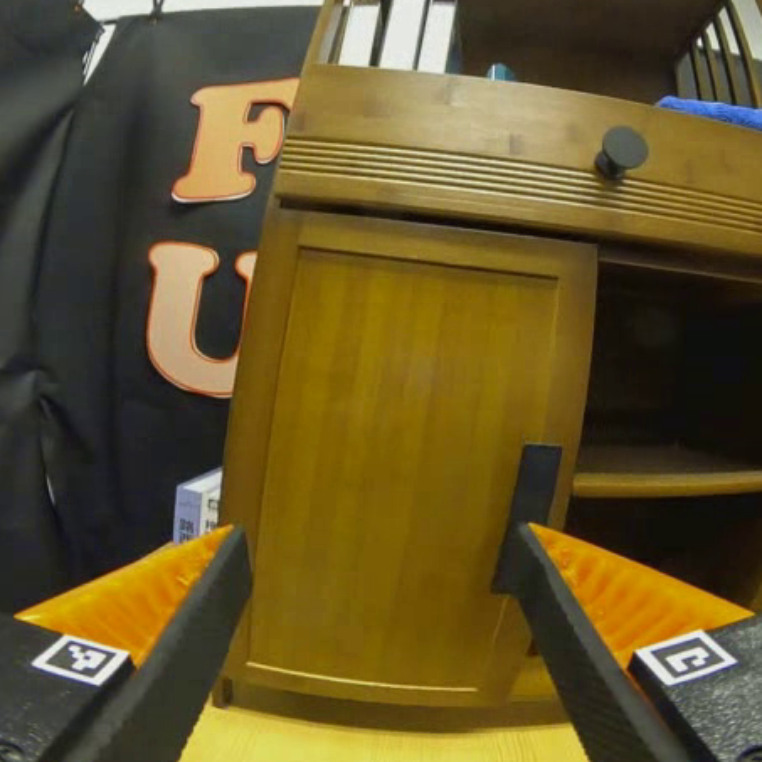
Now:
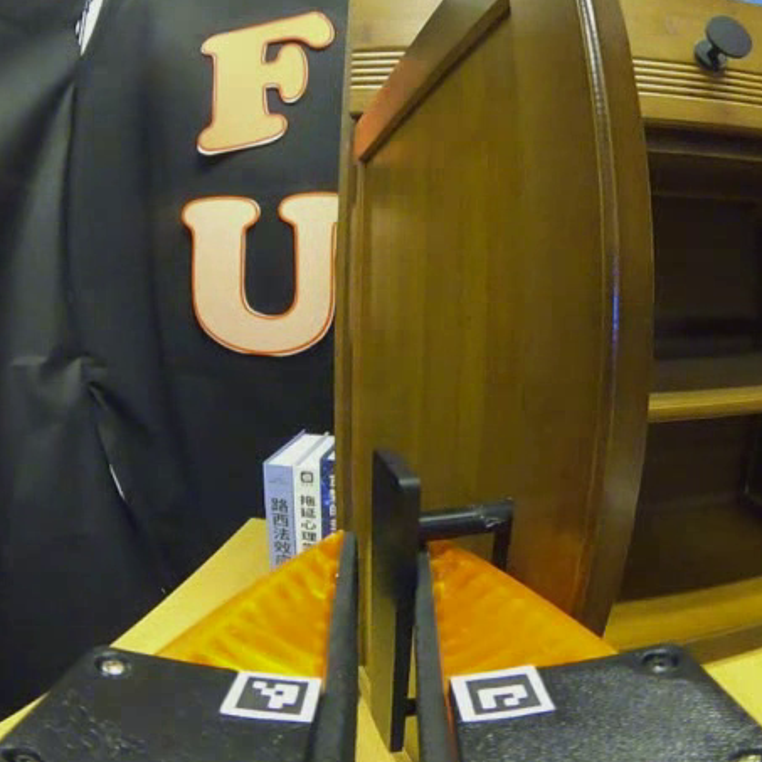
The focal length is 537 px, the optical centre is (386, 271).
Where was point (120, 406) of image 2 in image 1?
[65, 420]
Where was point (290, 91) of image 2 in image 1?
[263, 152]
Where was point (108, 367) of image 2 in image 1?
[60, 383]
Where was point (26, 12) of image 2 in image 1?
[40, 36]
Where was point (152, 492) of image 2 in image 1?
[82, 504]
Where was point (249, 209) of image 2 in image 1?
[209, 259]
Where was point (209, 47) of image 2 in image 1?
[199, 98]
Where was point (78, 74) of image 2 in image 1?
[77, 104]
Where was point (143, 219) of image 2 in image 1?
[113, 252]
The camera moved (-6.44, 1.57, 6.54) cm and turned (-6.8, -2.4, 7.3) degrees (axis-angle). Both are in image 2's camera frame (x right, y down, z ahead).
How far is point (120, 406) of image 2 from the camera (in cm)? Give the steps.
Same point in image 1: (65, 420)
Lens distortion: too large to triangulate
Depth by eye ≈ 99.6 cm
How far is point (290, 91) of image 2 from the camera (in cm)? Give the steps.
Same point in image 1: (263, 152)
Lens distortion: too large to triangulate
Depth by eye ≈ 94.8 cm
